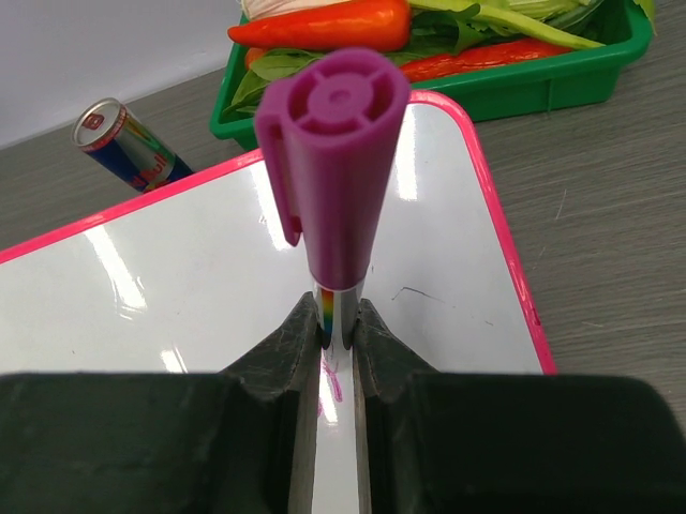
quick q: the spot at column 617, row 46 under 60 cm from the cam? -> yep
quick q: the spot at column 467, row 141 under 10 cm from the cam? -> nope
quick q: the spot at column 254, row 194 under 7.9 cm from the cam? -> nope
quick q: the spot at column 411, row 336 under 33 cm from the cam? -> yep
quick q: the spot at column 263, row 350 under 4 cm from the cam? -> nope
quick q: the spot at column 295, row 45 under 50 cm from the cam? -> yep
